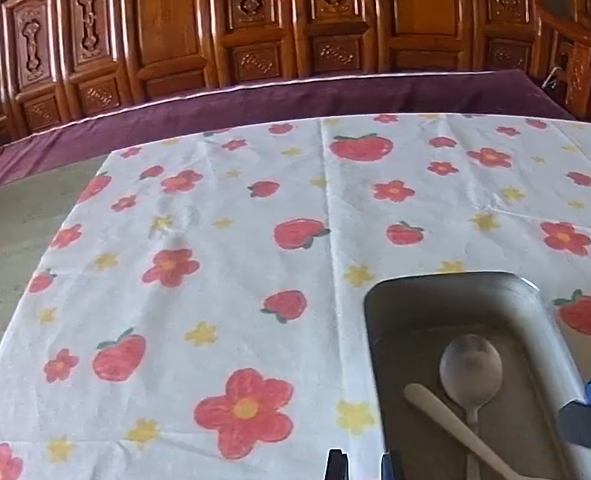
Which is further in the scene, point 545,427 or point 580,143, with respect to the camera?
point 580,143

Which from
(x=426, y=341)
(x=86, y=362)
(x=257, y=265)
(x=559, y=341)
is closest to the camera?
(x=559, y=341)

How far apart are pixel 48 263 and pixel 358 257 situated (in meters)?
0.346

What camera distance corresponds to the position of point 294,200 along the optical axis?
1.615 feet

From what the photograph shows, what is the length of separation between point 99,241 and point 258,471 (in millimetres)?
339

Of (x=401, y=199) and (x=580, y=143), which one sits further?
(x=580, y=143)

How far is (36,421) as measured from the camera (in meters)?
0.307

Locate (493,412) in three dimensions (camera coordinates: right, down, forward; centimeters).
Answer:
(12.7, 10.8, 26.2)

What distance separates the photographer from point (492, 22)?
1.127 meters

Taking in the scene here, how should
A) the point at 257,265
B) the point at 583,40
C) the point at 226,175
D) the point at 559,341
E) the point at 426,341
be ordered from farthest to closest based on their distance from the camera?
the point at 583,40 > the point at 226,175 > the point at 257,265 > the point at 426,341 > the point at 559,341

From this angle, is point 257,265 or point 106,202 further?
point 106,202

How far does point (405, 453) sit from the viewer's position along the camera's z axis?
0.817 feet

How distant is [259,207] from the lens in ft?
1.609

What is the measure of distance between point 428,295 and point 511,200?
8.93 inches

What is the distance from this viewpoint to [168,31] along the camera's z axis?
120.4 cm

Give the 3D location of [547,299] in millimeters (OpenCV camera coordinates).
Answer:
(207, 42, 339)

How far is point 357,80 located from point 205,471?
1.071m

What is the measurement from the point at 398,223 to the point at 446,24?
3.208 ft

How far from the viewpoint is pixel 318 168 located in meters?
0.546

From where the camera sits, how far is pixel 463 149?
22.04 inches

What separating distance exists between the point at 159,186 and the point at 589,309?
1.630 feet

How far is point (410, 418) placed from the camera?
26.8 cm

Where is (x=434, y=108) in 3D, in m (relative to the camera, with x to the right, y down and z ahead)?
(0.291, -0.301, 0.958)
